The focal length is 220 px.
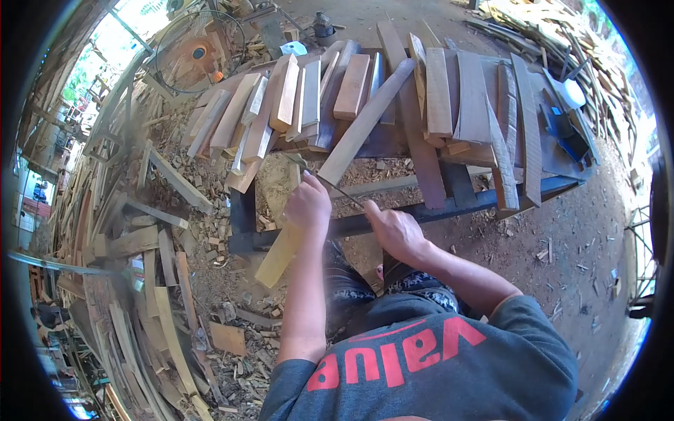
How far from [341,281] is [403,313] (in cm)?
23.6

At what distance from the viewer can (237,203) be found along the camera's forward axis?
1.668ft

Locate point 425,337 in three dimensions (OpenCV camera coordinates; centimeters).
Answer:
(11.5, 16.4, 23.0)

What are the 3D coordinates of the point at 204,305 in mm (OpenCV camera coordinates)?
(-923, 654, 1186)

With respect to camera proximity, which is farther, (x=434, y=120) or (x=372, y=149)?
(x=372, y=149)

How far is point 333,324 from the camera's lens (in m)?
0.52

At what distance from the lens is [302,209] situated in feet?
1.32

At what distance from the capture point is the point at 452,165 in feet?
1.41

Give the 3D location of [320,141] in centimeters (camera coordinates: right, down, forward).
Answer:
(-3.6, -15.1, 45.3)

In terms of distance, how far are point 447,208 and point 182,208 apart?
1.73 metres

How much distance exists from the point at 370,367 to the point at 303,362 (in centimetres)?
10.1

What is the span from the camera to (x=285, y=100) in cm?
43.7

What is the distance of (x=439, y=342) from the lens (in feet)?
0.69

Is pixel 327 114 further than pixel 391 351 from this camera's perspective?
Yes

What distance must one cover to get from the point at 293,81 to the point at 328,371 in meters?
0.59

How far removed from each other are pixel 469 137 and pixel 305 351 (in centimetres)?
45.1

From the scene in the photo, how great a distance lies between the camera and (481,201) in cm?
40.8

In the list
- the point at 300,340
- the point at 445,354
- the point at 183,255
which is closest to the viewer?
the point at 445,354

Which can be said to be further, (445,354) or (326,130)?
(326,130)

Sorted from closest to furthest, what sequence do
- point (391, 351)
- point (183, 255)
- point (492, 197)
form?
1. point (391, 351)
2. point (492, 197)
3. point (183, 255)

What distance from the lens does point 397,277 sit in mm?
557

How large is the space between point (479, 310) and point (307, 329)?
0.29 m

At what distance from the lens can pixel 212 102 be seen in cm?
55.2
